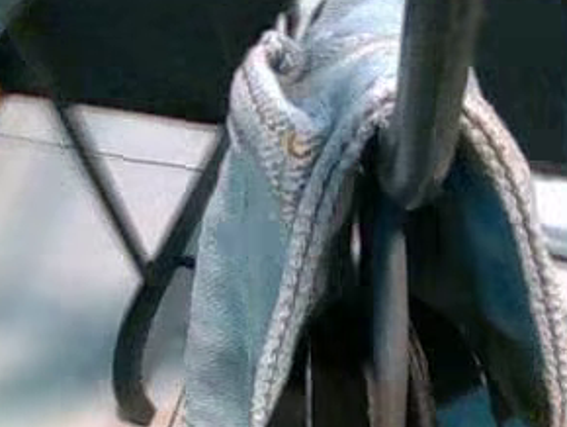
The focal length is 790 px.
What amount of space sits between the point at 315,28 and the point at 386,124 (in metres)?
0.053

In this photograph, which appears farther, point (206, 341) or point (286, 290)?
point (206, 341)

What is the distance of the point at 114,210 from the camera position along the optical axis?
0.730 metres

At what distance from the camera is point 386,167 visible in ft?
0.259

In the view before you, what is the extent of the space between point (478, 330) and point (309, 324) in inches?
1.00

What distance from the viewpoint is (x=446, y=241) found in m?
0.094

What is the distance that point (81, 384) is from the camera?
3.068 ft

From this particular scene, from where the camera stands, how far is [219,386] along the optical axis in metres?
0.139

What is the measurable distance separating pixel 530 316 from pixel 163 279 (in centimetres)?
76.3

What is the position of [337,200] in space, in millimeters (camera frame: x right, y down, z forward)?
(6, -1, 83)

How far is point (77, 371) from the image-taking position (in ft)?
3.103

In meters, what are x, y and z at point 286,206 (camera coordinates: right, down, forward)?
(0.000, -0.001, 0.091)

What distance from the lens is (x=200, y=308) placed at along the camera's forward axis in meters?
0.145

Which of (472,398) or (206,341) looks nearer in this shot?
(472,398)

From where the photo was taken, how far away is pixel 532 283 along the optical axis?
0.090 m

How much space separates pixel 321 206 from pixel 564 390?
0.039 metres

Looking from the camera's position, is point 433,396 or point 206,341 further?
point 206,341
